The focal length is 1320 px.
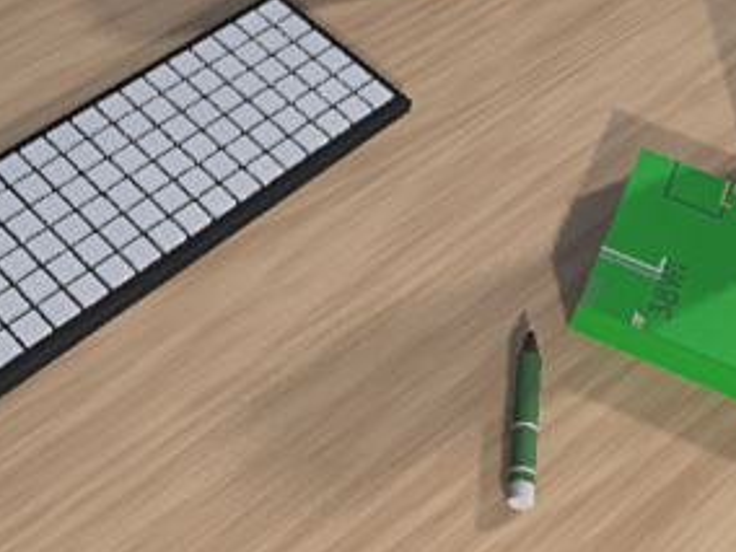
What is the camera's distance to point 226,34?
33.44 inches

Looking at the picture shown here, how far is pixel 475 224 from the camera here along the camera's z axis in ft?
2.652

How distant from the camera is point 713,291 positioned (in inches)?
30.21

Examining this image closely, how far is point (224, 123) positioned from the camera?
80.8cm
